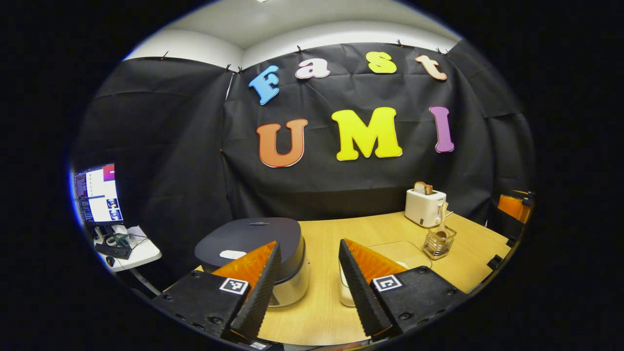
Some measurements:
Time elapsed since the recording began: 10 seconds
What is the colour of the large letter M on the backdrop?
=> The large letter M is yellow.
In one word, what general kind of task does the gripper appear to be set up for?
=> Manipulation
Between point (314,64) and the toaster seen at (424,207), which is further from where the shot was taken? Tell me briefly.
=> Point (314,64).
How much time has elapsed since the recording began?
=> The time elapsed since the recording began is 10 seconds.
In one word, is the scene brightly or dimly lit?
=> Brightly
